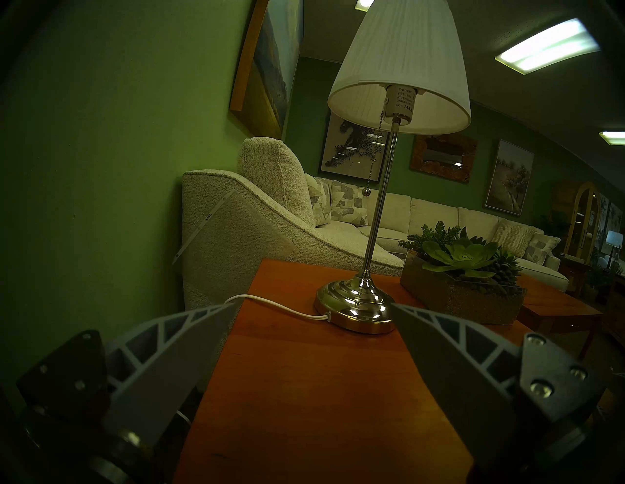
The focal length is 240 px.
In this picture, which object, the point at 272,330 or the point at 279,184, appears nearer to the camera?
the point at 272,330

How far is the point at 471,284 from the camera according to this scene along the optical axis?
1.384ft

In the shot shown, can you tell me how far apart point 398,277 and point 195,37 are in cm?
84.5

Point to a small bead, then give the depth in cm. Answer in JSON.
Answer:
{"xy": [366, 191], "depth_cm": 265.5}

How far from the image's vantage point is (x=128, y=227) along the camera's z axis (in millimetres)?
451

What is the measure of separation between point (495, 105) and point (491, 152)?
2.117 feet

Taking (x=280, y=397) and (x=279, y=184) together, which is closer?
(x=280, y=397)

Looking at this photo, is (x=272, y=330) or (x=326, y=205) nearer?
(x=272, y=330)

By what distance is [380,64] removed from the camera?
0.269 m

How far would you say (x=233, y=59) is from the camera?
2.622ft

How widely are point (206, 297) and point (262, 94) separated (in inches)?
40.86

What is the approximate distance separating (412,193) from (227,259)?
9.638 feet

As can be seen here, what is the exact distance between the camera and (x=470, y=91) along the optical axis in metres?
2.577

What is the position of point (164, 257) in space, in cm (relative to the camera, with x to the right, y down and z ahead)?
(-39.7, 4.5, 60.9)

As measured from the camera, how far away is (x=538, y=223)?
3163 millimetres

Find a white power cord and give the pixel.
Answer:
(280, 306)

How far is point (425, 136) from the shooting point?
2.865 m

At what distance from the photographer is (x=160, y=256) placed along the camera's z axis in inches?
23.25

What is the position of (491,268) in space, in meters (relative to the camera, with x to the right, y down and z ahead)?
(0.366, 0.056, 0.444)
